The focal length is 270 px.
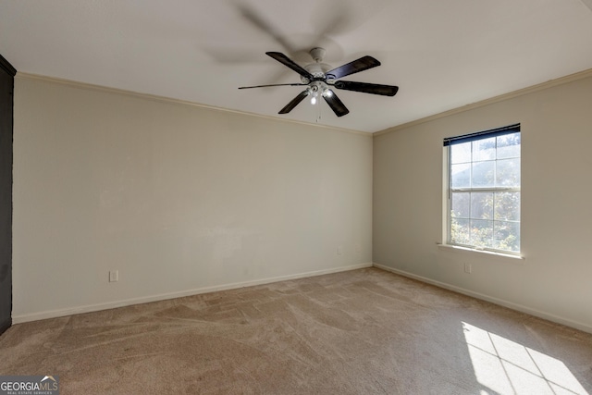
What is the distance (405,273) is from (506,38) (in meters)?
3.33

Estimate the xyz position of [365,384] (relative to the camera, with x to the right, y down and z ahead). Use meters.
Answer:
(0.47, 1.25, 1.81)

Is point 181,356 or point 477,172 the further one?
point 477,172

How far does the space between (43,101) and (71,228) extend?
1.31 m

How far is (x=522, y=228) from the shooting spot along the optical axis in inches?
118

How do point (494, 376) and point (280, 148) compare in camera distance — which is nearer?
point (494, 376)

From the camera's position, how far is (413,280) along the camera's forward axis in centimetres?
410

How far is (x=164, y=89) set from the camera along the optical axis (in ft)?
9.92

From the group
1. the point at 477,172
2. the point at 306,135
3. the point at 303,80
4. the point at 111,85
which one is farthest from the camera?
the point at 306,135

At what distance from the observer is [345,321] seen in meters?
2.74

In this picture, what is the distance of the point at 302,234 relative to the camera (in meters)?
4.25

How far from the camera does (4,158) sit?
98.1 inches

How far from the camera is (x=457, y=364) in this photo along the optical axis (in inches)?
80.5

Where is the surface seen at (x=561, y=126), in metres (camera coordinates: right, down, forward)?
(2.66, -0.71, 2.71)

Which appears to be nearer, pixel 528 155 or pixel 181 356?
pixel 181 356

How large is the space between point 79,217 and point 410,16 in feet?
11.6

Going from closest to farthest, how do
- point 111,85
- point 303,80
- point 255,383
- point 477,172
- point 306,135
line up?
point 255,383
point 303,80
point 111,85
point 477,172
point 306,135

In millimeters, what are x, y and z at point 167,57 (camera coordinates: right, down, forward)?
(-1118, -1219, 2367)

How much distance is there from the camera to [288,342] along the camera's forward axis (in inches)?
91.7

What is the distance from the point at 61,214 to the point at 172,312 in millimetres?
1533

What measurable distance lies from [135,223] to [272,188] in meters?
1.79

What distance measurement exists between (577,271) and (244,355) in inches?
125

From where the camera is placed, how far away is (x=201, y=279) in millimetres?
3492
